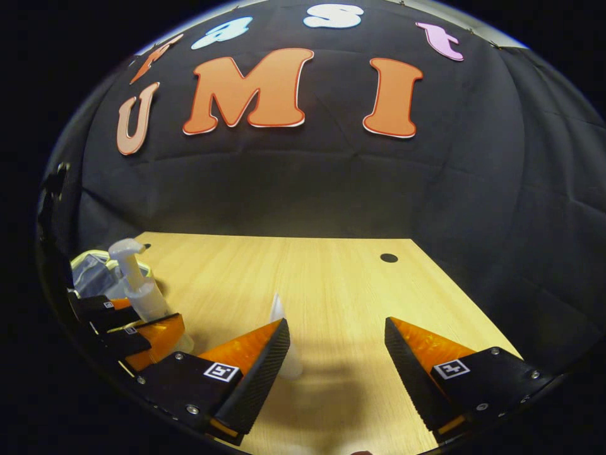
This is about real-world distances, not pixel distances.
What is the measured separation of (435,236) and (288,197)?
56.2 centimetres

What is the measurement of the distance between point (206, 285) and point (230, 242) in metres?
0.224

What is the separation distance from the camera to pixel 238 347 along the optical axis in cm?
10.1

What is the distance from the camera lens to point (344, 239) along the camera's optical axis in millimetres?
665

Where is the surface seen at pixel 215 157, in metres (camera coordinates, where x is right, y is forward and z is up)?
(-0.263, 0.527, 0.230)

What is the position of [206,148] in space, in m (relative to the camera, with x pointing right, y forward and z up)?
(-0.294, 0.510, 0.261)

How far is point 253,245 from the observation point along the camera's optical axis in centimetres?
62.7

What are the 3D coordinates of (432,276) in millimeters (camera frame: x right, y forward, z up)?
(335, 437, -146)

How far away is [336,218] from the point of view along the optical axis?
63.3 cm

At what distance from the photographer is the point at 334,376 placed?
0.723 ft

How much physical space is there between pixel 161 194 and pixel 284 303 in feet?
1.961

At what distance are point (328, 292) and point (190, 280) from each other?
350 mm

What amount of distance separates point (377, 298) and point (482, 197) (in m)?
0.516

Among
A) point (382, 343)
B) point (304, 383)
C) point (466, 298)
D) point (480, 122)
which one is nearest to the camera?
point (304, 383)

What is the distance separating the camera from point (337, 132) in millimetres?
484

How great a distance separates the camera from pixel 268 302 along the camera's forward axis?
0.396 metres

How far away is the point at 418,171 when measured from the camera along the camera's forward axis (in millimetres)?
531

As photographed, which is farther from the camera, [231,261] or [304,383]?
[231,261]

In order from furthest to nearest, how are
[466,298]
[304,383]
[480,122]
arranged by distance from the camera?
[480,122] > [466,298] > [304,383]

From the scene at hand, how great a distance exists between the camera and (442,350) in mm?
73

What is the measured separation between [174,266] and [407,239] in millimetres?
772

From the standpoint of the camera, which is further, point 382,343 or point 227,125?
point 227,125

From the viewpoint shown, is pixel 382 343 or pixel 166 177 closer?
pixel 382 343
